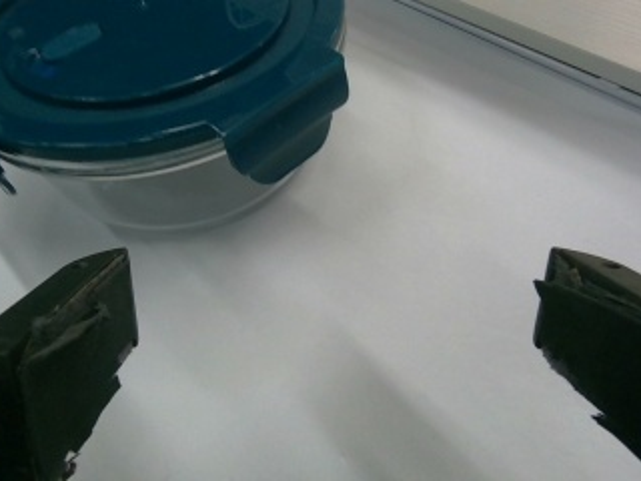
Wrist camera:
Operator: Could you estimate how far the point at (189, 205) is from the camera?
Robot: 16.4 centimetres.
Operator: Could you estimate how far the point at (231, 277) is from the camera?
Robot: 17.5 centimetres.
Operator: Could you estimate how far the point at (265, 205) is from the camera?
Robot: 19.5 centimetres.
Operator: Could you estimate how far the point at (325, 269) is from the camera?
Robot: 17.6 centimetres.
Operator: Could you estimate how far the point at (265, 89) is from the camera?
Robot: 13.0 centimetres.
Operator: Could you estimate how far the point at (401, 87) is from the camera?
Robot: 23.9 centimetres.
